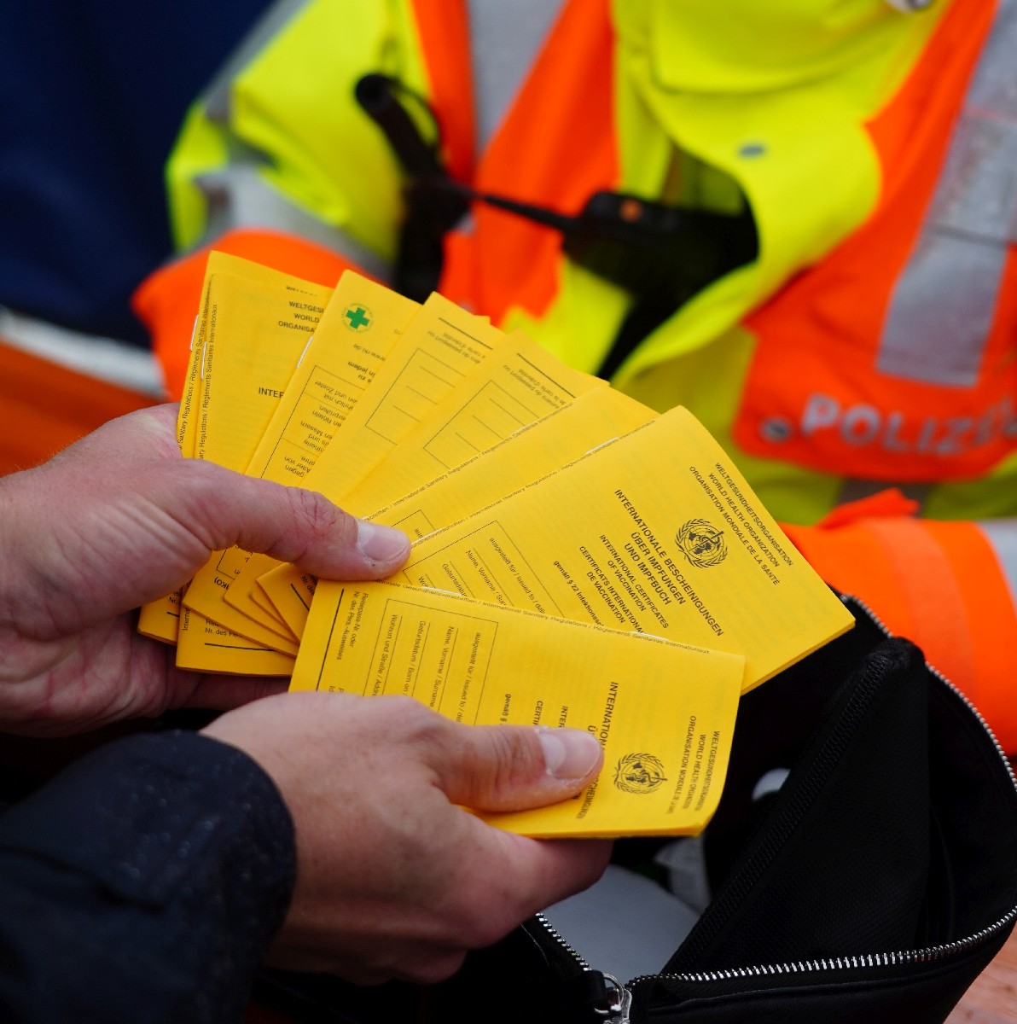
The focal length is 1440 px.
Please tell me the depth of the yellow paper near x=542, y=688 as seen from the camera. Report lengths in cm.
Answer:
41.9
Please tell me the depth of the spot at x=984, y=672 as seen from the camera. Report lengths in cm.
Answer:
49.9
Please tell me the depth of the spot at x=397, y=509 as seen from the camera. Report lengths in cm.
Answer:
45.7
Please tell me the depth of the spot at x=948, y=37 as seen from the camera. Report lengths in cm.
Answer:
58.7
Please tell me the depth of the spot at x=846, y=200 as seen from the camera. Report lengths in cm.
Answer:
57.6
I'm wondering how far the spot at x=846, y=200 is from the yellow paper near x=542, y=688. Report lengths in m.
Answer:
0.267
